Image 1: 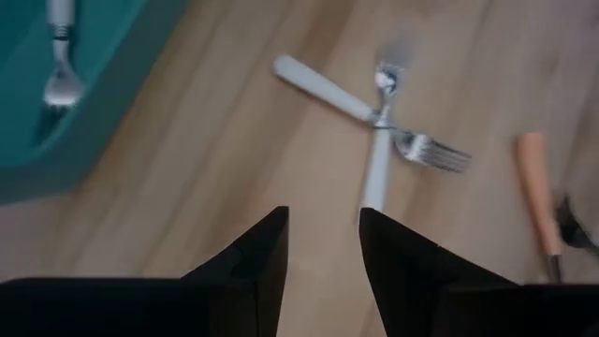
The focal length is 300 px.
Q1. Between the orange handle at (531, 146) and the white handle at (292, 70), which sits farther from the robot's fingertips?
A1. orange handle

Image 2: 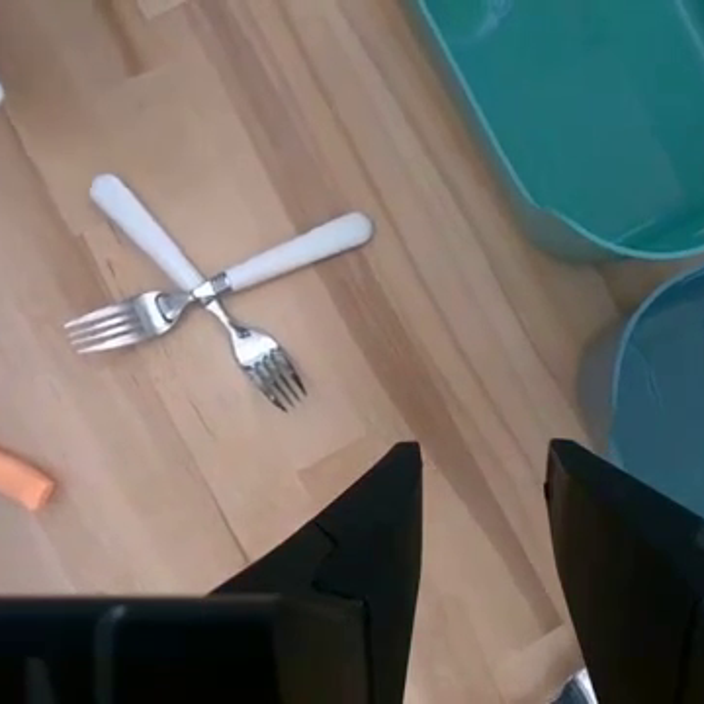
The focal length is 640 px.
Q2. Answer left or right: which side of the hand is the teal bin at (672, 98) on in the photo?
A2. right

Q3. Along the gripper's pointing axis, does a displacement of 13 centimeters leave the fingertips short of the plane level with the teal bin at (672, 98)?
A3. Yep.

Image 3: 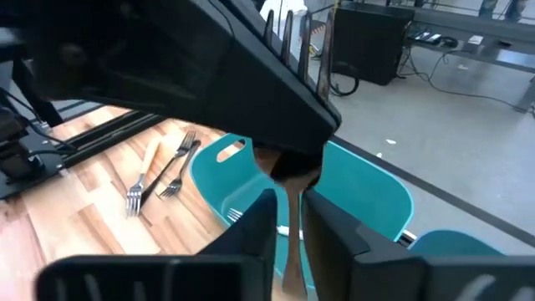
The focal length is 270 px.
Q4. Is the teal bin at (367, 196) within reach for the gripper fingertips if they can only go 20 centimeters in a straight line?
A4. Nope.

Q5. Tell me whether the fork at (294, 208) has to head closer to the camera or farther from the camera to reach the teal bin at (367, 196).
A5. farther

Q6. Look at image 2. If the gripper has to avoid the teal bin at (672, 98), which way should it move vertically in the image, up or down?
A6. down

